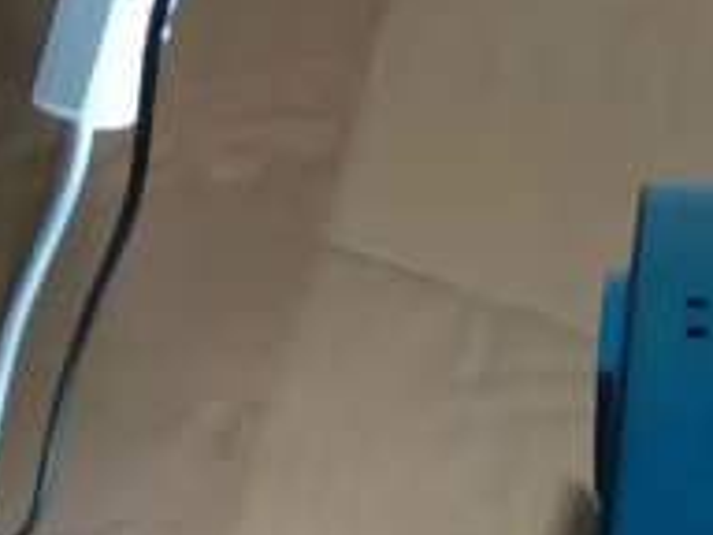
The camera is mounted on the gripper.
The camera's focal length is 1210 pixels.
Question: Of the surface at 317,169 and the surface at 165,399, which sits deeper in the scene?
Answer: the surface at 317,169

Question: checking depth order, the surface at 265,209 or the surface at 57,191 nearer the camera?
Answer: the surface at 57,191

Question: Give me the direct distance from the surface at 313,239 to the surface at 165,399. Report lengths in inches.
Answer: 8.8 inches

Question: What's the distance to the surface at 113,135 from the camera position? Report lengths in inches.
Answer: 24.7 inches

